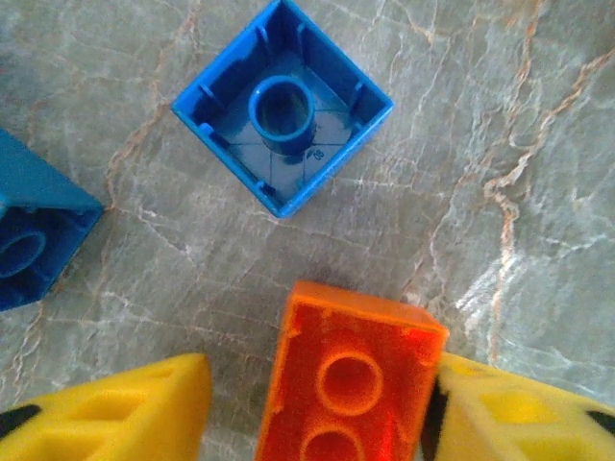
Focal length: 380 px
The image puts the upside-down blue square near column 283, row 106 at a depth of 8.3cm.
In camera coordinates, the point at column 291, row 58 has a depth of 9.1cm.
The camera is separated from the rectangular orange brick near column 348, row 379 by 8.1cm.
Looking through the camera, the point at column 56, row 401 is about 6.8cm away.
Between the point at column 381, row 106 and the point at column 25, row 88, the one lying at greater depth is the point at column 25, row 88.
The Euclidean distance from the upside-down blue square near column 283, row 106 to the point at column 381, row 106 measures 2.2cm.
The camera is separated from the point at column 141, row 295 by 10.0cm.
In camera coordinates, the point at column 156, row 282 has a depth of 10.0cm.
